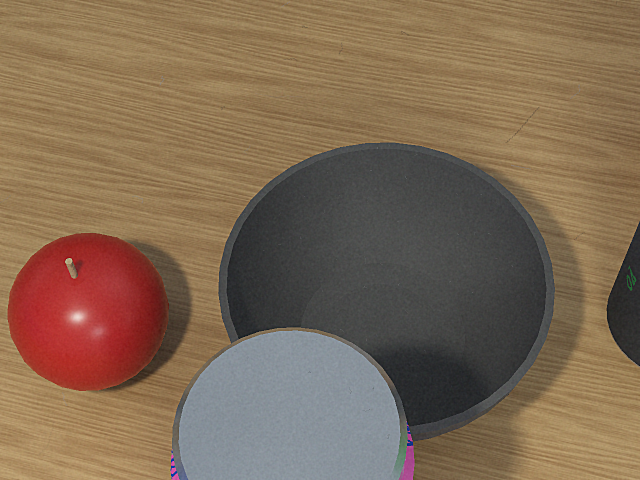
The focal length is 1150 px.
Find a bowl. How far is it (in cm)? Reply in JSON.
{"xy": [398, 273], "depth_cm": 46.5}
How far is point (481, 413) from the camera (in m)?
0.39
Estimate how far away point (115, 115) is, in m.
0.52
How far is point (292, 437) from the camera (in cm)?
29.6
